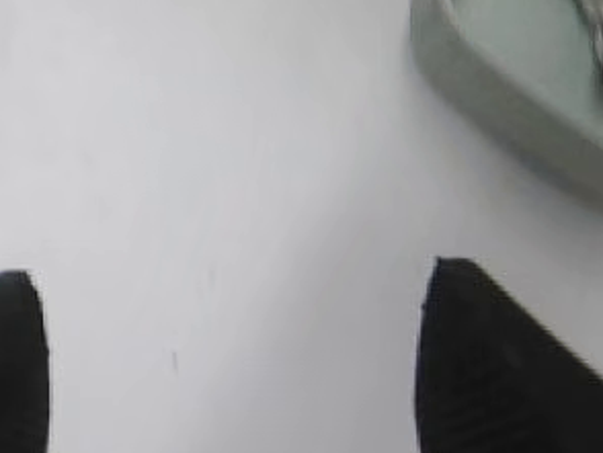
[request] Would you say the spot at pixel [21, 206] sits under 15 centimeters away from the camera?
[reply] no
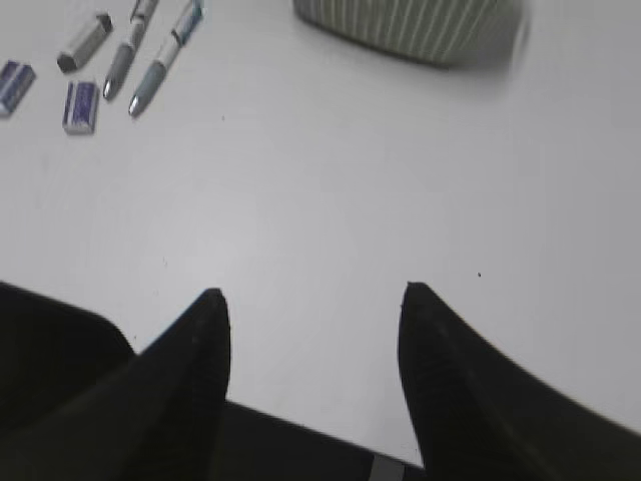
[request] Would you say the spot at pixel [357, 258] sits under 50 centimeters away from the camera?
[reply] yes
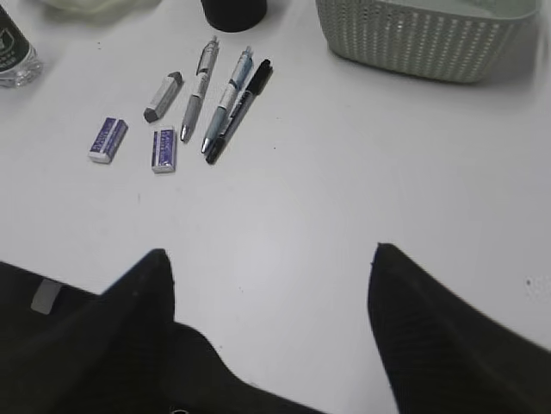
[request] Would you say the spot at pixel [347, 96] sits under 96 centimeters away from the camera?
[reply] yes
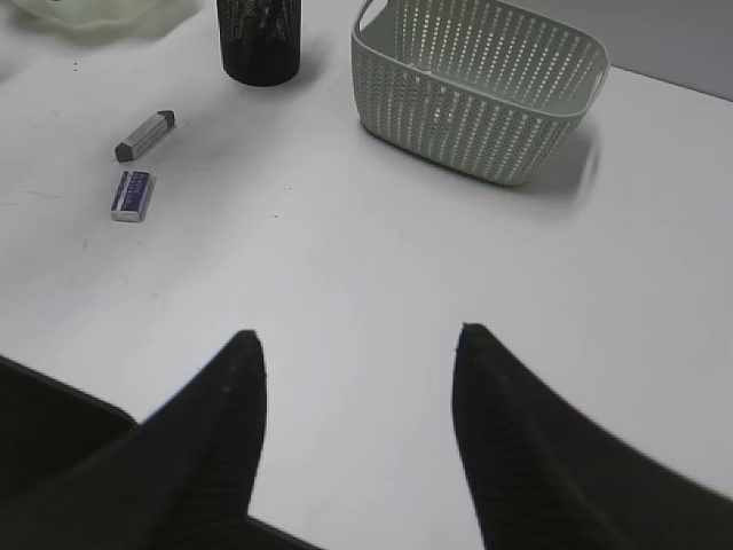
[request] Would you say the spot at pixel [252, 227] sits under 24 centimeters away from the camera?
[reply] no
